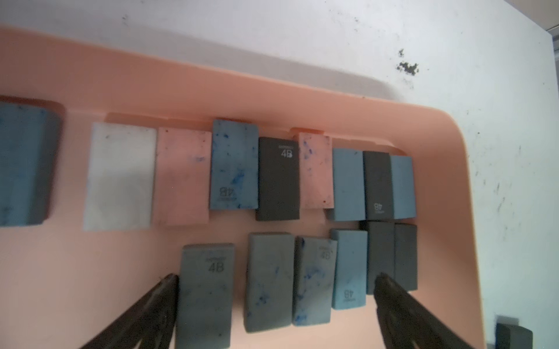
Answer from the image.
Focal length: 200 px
<question>How far does the spot at pixel [79, 257] lie from the point of view of this shot? Roughly is fine.</question>
<answer>~86 millimeters</answer>
<question>How far does the spot at pixel [207, 185] lie from the point of view of this shot? Roughly is fine.</question>
<answer>~99 millimeters</answer>
<question>How far does the spot at pixel [114, 179] lie from the point of view of this shot? Roughly is fine.</question>
<answer>~86 millimeters</answer>
<question>How far does the spot at pixel [332, 223] lie from the point of view of this shot? Roughly is fine.</question>
<answer>~132 millimeters</answer>
<question>How far does the spot at pixel [493, 197] lie from the point of view of this shot? Roughly is fine.</question>
<answer>~211 millimeters</answer>
<question>How far does the spot at pixel [474, 99] lie from the point of view of this shot? Roughly is fine.</question>
<answer>~213 millimeters</answer>
<question>Between the spot at pixel [67, 69] and the spot at pixel [114, 179], what's the distance? Roughly is fine.</question>
<answer>~41 millimeters</answer>
<question>What's the camera depth reading for the spot at pixel [67, 69]? Roughly is fine.</question>
<answer>~71 millimeters</answer>
